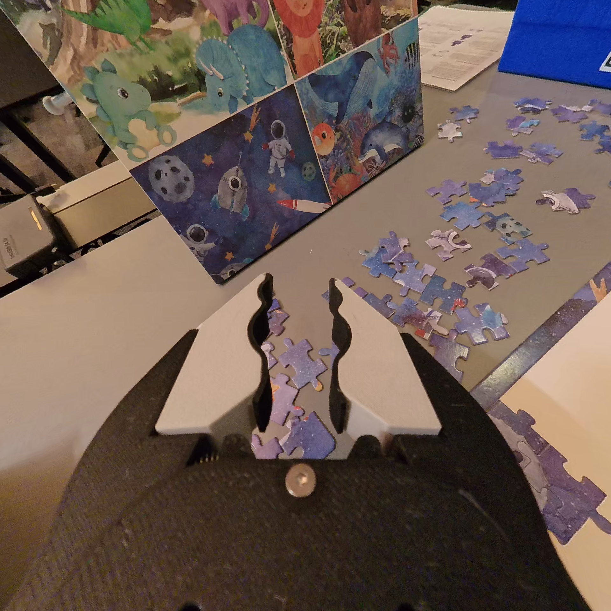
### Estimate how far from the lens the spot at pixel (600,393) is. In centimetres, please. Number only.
16.6

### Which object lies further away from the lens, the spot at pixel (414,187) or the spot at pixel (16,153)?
spot at pixel (16,153)

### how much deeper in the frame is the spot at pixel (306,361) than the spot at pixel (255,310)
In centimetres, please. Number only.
9.7

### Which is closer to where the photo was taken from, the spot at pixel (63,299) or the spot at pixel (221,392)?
spot at pixel (221,392)

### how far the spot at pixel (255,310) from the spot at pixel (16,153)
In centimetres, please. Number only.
327.9

